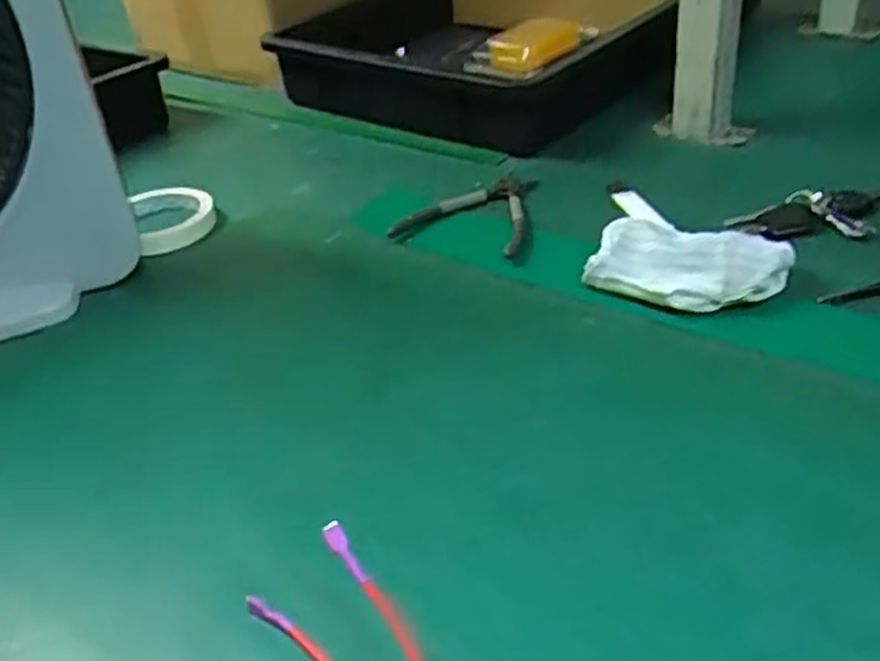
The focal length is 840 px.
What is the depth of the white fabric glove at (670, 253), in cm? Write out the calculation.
Edge pixels: (601, 232), (780, 292)
Real span across the view ≈ 12.7 cm
Apparent span = sqrt((780 - 601)^2 + (292 - 232)^2) = 189 px
Distance = focal length * real span / apparent span = 840 * 12.7 / 189 = 56.4 cm
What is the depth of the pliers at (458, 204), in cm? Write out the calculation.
Edge pixels: (391, 225), (521, 246)
Real span across the view ≈ 10.8 cm
Apparent span = sqrt((521 - 391)^2 + (246 - 225)^2) = 132 px
Distance = focal length * real span / apparent span = 840 * 10.8 / 132 = 68.7 cm
